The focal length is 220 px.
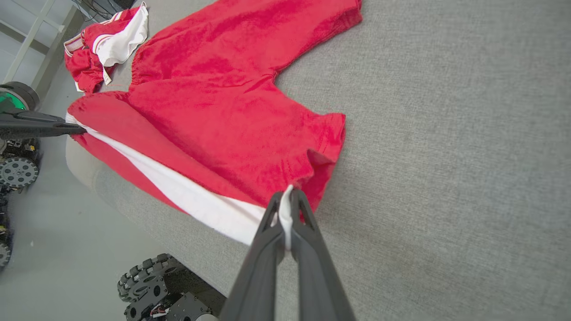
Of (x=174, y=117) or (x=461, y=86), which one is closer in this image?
(x=461, y=86)

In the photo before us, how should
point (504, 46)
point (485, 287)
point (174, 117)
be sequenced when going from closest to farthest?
point (485, 287), point (504, 46), point (174, 117)

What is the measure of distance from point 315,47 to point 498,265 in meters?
0.236

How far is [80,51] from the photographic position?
435mm

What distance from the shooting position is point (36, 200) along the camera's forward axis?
4.481 ft

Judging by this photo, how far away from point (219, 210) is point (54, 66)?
2.510m

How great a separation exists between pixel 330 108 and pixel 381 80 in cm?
5.1

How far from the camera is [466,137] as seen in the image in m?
0.157

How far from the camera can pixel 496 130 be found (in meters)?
0.152

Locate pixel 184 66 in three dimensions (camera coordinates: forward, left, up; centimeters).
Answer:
(28.4, 12.9, 12.2)

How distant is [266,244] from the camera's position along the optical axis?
0.073 m

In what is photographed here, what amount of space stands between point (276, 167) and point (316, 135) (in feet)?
0.151

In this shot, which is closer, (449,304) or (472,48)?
(449,304)

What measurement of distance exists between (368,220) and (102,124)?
0.938 feet

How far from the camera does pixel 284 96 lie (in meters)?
0.222

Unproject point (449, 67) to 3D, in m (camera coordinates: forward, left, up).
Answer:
(0.177, -0.138, 0.077)

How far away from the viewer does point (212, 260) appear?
0.708 ft

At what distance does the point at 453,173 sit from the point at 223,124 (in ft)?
0.678

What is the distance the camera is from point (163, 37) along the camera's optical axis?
29.9 centimetres

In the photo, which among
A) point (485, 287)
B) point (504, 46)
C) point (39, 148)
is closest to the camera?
point (485, 287)

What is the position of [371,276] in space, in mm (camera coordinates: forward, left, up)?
(158, -64, -85)

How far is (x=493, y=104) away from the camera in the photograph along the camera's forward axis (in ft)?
0.517

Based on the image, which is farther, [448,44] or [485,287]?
[448,44]
